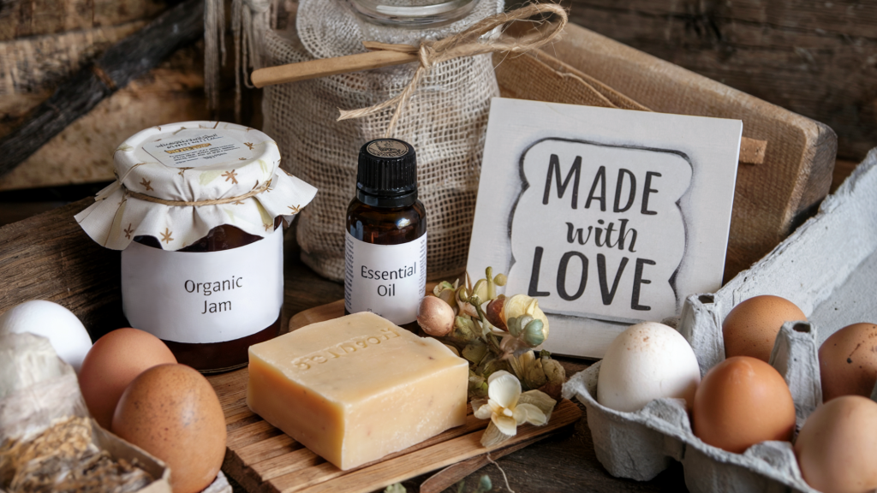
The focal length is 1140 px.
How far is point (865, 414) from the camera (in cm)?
41.1
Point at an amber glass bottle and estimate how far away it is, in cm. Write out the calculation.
Position in the image: (386, 235)
Edge pixels: (386, 139), (386, 317)
Apparent span = 317 - 139 = 178 px
Real span ≈ 8.2 cm
Distance = focal length · real span / apparent span = 1140 · 8.2 / 178 = 52.5 cm
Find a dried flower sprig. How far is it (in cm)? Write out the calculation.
Position in the image: (493, 332)
Edge pixels: (433, 292), (563, 382)
Apparent span = √((563 - 433)² + (382 - 292)²) = 158 px
Real span ≈ 7.2 cm
Distance = focal length · real span / apparent span = 1140 · 7.2 / 158 = 51.9 cm
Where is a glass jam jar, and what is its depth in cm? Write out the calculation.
Position in the image: (199, 238)
Edge pixels: (187, 121), (215, 371)
Apparent span = √((215 - 187)² + (371 - 121)²) = 252 px
Real span ≈ 10.9 cm
Distance = focal length · real span / apparent span = 1140 · 10.9 / 252 = 49.3 cm
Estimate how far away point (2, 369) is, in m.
0.410
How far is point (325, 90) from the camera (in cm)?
56.8
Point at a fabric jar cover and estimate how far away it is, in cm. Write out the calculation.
Position in the image: (193, 186)
Edge pixels: (75, 216), (314, 187)
Apparent span = √((314 - 75)² + (216 - 187)²) = 241 px
Real span ≈ 10.3 cm
Distance = focal length · real span / apparent span = 1140 · 10.3 / 241 = 48.7 cm
